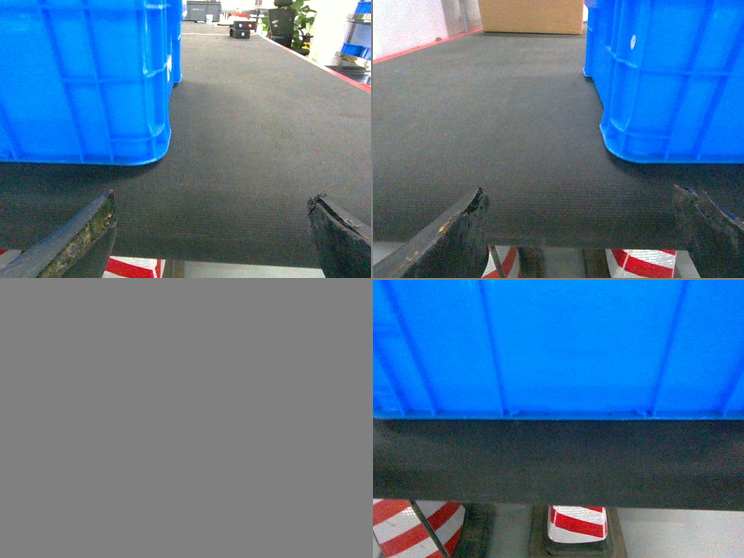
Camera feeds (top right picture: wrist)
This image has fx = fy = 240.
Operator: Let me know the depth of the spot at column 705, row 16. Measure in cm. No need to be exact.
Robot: 16cm
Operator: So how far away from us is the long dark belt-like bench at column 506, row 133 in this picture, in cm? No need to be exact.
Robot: 28cm
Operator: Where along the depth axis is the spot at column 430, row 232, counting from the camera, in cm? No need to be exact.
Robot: 7cm
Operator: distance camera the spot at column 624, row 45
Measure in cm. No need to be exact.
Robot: 19cm
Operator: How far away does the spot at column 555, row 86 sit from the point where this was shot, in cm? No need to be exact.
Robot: 43cm
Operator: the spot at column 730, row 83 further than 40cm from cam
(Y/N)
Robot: N
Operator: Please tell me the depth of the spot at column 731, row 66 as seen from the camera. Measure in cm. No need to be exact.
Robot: 17cm
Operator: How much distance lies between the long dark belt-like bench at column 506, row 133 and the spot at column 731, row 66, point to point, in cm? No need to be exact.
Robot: 22cm
